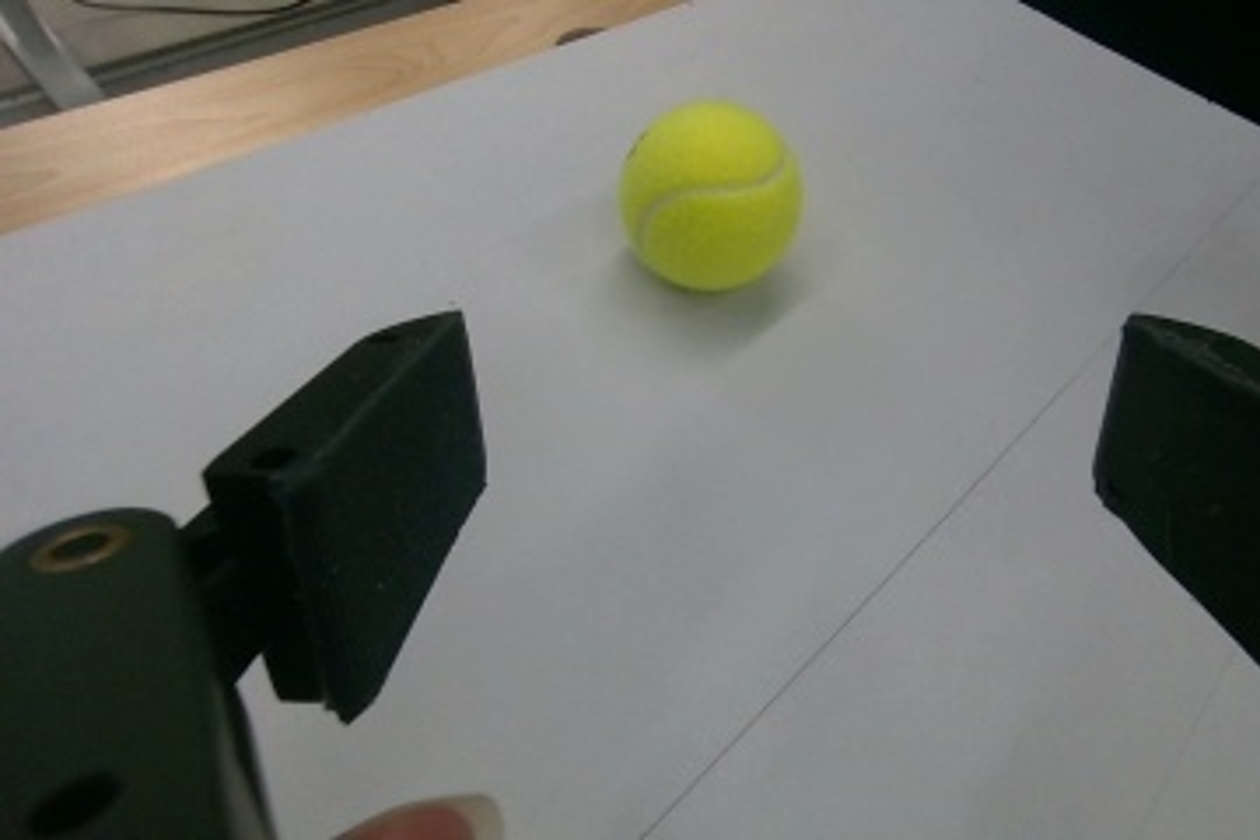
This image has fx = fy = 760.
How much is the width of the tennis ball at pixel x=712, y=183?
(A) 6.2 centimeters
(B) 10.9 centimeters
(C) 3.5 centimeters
A
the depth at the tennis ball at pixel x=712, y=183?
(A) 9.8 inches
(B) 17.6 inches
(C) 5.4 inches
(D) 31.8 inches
A
